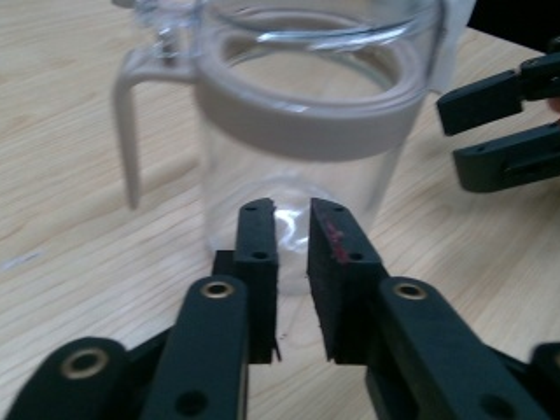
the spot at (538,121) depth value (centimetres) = 29
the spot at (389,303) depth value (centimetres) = 7
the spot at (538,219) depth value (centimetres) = 22
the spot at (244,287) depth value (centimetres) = 7
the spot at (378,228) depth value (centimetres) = 20
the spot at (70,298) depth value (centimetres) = 16
